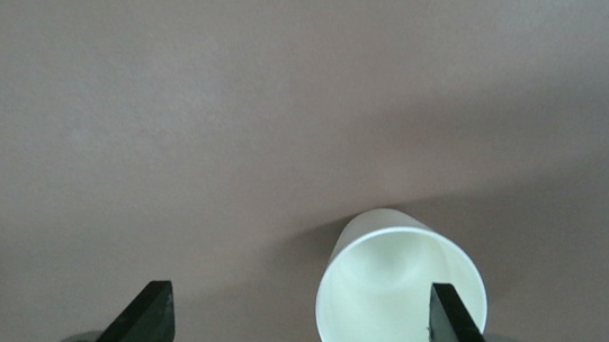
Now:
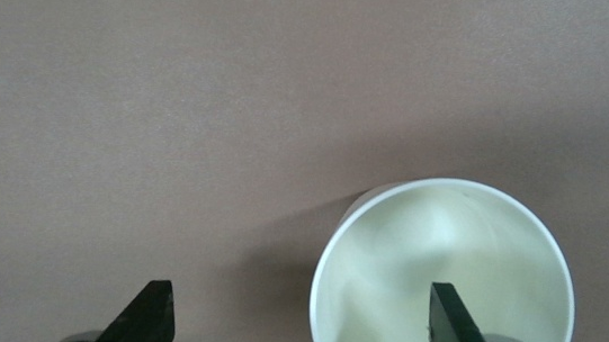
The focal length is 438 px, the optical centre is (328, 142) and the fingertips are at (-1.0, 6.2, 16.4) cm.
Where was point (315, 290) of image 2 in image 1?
[320, 300]
